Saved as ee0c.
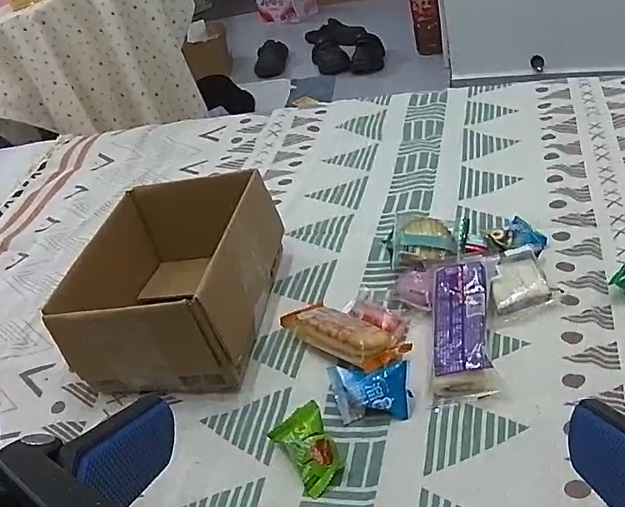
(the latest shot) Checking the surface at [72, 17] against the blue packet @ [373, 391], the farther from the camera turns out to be the surface at [72, 17].
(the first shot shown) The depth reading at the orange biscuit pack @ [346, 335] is 0.475 metres.
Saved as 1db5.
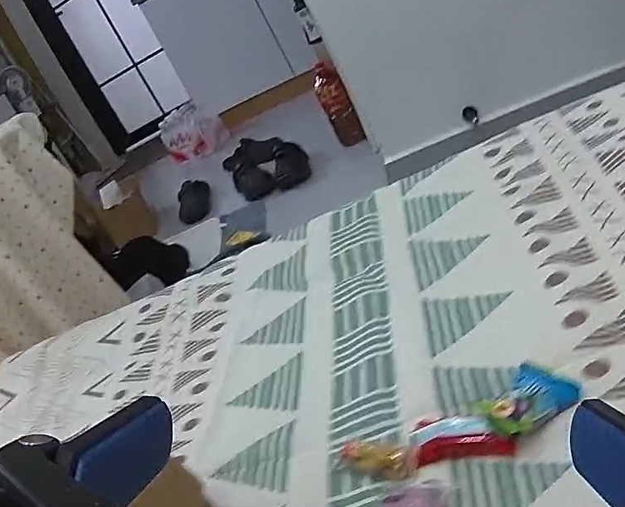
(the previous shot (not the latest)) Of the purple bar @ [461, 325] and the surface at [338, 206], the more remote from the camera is the surface at [338, 206].
